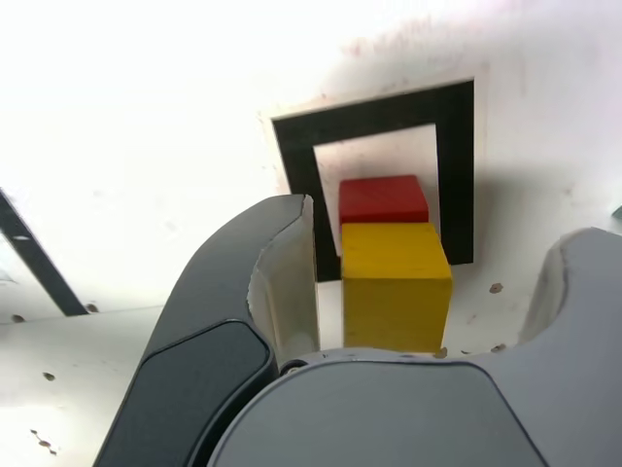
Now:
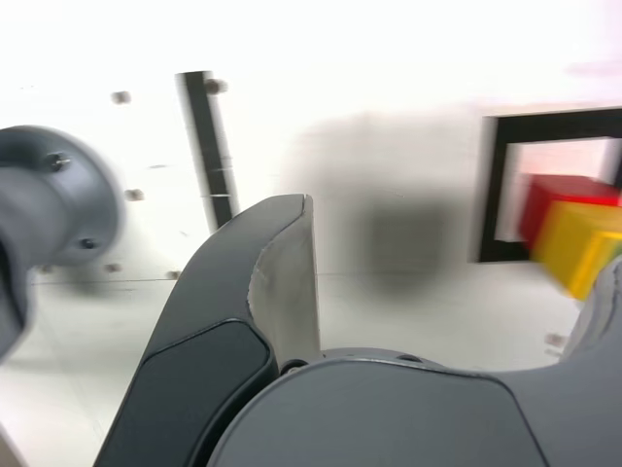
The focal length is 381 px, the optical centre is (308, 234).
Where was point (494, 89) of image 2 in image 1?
[257, 87]
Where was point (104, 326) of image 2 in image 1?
out of view
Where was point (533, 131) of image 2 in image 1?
[323, 131]
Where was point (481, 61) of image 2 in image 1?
[229, 56]
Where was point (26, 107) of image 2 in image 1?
out of view
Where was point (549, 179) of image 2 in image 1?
[353, 187]
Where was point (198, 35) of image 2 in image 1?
out of view
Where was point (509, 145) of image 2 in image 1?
[301, 150]
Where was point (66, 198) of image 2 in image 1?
out of view
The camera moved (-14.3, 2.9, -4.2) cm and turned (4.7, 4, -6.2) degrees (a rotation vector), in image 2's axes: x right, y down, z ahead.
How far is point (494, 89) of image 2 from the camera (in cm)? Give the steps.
Same point in image 1: (257, 87)
Lens distortion: small
With the camera's turn undone = (257, 87) rotated by (-4.7, -4, 6.2) degrees = (246, 115)
Shift in x = 246 − 494 = -248 px
Pixels from centre = 246 − 308 = -62 px
Depth = (focal length × move right − pixels from centre × move ahead) / shift = (381 × (-14.3) − (-62) × (-4.2)) / (-248) = (-5448.3 − 260.4) / (-248) = -5708.7 / (-248) = 23.0 cm
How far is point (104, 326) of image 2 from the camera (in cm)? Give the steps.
Same point in image 1: out of view, so can't triangulate
Depth by eye ≈ 33.0 cm
